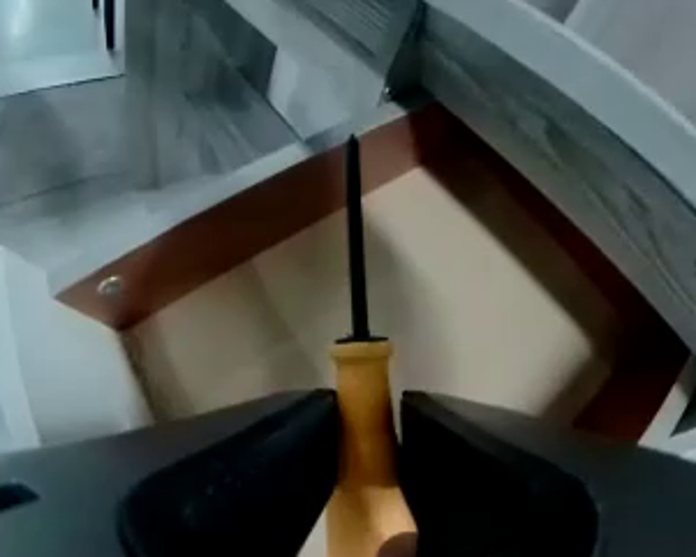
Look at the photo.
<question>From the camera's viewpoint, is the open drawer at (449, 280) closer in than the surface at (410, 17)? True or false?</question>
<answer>false</answer>
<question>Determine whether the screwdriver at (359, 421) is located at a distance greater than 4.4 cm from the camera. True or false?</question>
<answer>true</answer>
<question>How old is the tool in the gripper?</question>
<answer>The photo can't show how old the tool is.</answer>
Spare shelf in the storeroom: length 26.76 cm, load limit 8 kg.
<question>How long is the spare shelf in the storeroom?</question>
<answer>26.76 cm</answer>
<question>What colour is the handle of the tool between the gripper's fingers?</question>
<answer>Yellowish orange</answer>
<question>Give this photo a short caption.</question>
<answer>Gripper holding a screwdriver over an open drawer</answer>
